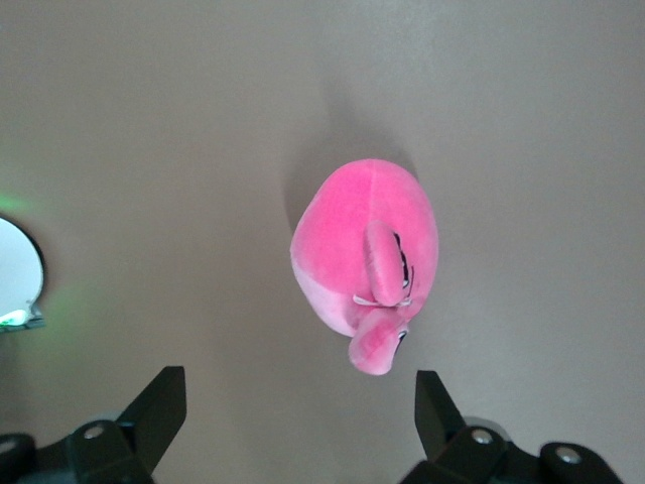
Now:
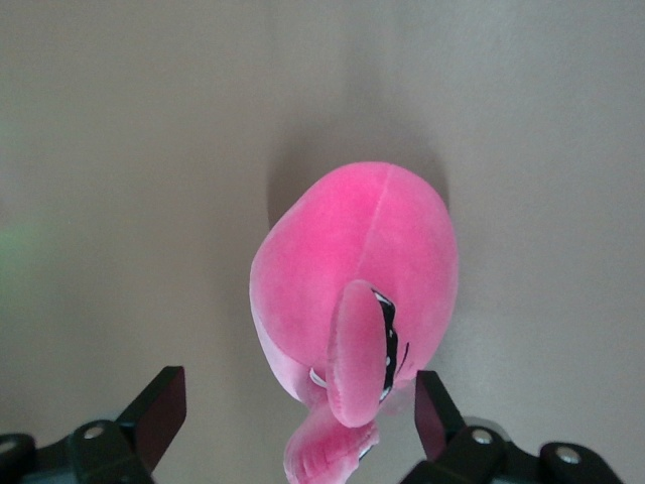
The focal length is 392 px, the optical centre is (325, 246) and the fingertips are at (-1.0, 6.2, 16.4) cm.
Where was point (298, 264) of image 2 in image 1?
[329, 230]
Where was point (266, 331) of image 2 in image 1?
[315, 281]
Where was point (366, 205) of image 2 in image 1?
[364, 185]
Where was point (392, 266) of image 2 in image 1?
[392, 217]
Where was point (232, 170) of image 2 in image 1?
[252, 190]
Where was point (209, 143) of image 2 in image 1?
[231, 174]
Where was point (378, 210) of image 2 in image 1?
[373, 186]
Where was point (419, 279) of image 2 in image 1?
[410, 223]
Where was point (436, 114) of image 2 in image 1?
[396, 121]
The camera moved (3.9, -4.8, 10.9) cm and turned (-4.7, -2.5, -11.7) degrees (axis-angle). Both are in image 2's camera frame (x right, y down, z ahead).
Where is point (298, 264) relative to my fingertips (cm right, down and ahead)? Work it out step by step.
Match in image 1: (329, 230)
Lens distortion: small
With the camera's turn undone = (329, 230) rotated by (4.7, 2.5, 11.7) degrees = (353, 201)
Disparity in y = 201 - 264 = -63 px
Pixels from centre = 201 - 246 = -45 px
Depth = (focal length * move down - pixels from centre * move ahead) / disparity = (392 * (-4.8) - (-45) * 10.9) / (-63) = (-1881.6 - (-490.5)) / (-63) = -1391.1 / (-63) = 22.1 cm
Right of the camera = (x - centre x) * depth / focal length = (298 - 325) * 22.1 / 392 = -1.5 cm
Down from the camera = (y - centre y) * depth / focal length = (264 - 246) * 22.1 / 392 = 1.0 cm
From the fingertips = (right, down, depth) - fingertips = (-1.5, 1.0, 22.1) - (-1.0, 6.2, 16.4) = (-0.5, -5.2, 5.7) cm
Would closing now pinch that exact spot? no
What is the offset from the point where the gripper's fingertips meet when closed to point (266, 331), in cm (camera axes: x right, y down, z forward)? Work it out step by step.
Match in image 1: (315, 281)
Lens distortion: small
With the camera's turn undone = (315, 281) rotated by (4.7, 2.5, 11.7) degrees = (328, 248)
Disparity in y = 248 - 331 = -83 px
Pixels from centre = 248 - 246 = 2 px
Depth = (focal length * move down - pixels from centre * move ahead) / disparity = (392 * (-4.8) - 2 * 10.9) / (-83) = (-1881.6 - 21.8) / (-83) = -1903.4 / (-83) = 22.9 cm
Right of the camera = (x - centre x) * depth / focal length = (266 - 325) * 22.9 / 392 = -3.4 cm
Down from the camera = (y - centre y) * depth / focal length = (331 - 246) * 22.9 / 392 = 5.0 cm
From the fingertips = (right, down, depth) - fingertips = (-3.4, 5.0, 22.9) - (-1.0, 6.2, 16.4) = (-2.4, -1.2, 6.5) cm
Would closing now pinch that exact spot? no
